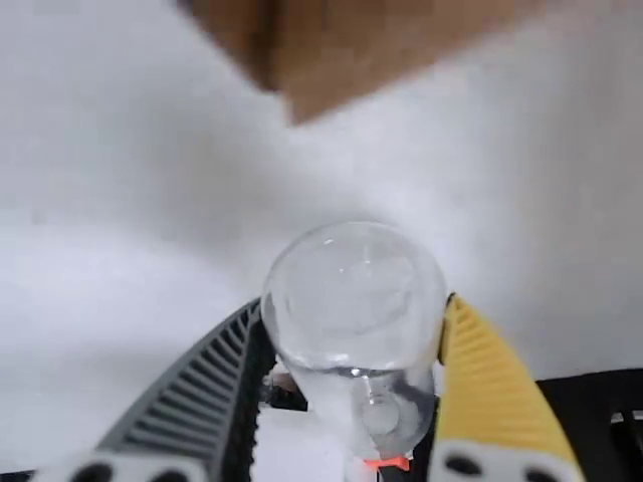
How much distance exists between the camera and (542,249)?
130 millimetres

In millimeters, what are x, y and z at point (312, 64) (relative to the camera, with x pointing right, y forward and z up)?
(-2, 93, 36)

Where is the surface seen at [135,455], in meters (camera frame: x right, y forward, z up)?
(-0.031, 0.075, -0.035)

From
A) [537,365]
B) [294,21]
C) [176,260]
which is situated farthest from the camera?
[537,365]

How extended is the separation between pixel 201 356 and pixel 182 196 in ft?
0.146

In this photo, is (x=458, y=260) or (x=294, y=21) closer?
(x=294, y=21)

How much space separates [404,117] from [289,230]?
46 mm

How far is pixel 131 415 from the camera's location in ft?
0.275

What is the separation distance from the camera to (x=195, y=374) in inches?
3.75

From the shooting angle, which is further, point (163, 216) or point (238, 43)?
point (163, 216)

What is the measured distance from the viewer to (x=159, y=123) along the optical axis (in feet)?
0.343

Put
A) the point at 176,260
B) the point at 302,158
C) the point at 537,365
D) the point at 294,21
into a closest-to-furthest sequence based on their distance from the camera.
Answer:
1. the point at 294,21
2. the point at 302,158
3. the point at 176,260
4. the point at 537,365

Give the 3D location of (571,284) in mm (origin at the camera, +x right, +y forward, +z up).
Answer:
(78, 142, -13)

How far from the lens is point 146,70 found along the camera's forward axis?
0.096m

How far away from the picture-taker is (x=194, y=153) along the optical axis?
0.362ft

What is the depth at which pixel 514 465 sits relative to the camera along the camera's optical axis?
0.074m

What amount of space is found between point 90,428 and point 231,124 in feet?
0.726

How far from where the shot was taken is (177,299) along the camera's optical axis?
15.6 centimetres

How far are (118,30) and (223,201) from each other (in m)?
0.046

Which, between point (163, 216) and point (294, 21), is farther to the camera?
point (163, 216)

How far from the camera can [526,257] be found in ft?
0.437

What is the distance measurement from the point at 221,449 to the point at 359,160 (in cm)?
6.9

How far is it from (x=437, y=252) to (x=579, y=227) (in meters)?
0.038
